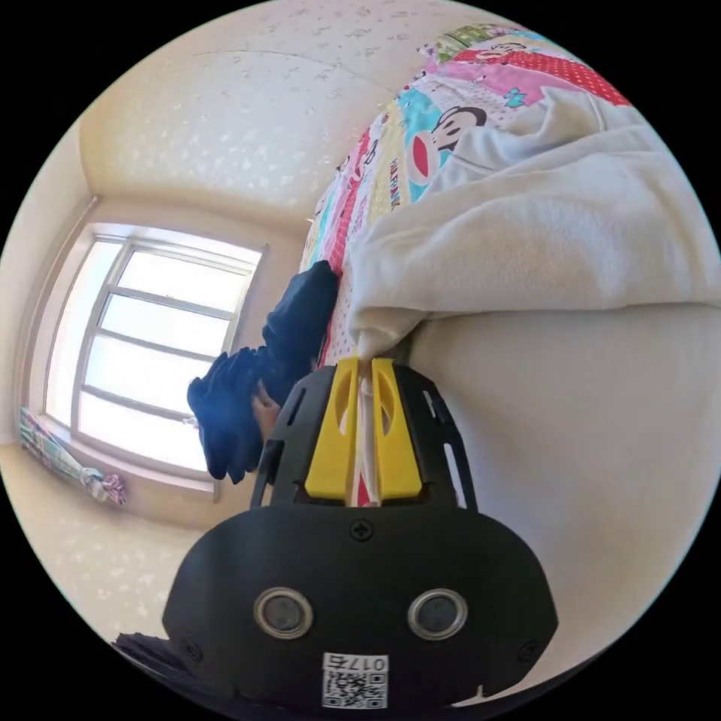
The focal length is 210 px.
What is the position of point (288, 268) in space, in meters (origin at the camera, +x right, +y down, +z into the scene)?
(-0.585, -0.747, 1.564)

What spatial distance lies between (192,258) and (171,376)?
0.984 metres

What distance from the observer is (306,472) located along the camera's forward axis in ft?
0.207

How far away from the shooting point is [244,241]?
1.408 m

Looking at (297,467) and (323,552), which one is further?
(297,467)

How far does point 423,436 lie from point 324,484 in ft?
0.130

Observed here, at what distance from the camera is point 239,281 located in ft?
5.165

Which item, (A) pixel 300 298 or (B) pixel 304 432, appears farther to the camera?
(A) pixel 300 298

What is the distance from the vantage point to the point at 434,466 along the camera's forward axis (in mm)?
64

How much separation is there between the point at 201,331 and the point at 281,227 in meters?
1.090

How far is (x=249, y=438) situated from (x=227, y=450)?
7.0 cm

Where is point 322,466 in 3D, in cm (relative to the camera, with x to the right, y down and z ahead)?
(-1.3, 3.6, 6.5)

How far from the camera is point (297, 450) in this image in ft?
0.226

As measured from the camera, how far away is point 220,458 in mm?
408

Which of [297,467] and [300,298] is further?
[300,298]

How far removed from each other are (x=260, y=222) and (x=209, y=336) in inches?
40.87

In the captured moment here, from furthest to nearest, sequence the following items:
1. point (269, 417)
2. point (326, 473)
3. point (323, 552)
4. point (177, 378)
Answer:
point (177, 378) > point (269, 417) > point (326, 473) > point (323, 552)

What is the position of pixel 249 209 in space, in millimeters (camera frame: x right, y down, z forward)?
(-907, -1246, 1340)

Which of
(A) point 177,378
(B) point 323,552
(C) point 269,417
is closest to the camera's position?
(B) point 323,552

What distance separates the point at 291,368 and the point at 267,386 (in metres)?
0.075

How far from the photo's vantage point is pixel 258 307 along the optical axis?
4.839 ft

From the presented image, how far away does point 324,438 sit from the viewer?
73mm

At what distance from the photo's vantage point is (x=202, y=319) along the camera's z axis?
1394mm
